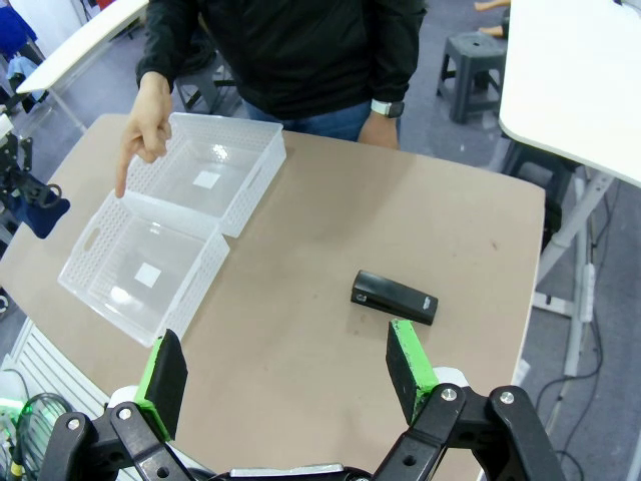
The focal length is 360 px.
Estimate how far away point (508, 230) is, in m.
0.513
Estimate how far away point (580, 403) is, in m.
1.052
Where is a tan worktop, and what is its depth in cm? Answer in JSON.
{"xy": [299, 251], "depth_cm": 56.5}
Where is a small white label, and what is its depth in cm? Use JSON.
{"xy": [148, 273], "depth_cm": 60.2}
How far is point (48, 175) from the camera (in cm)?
241.6
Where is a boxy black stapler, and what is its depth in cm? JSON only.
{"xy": [394, 298], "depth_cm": 45.3}
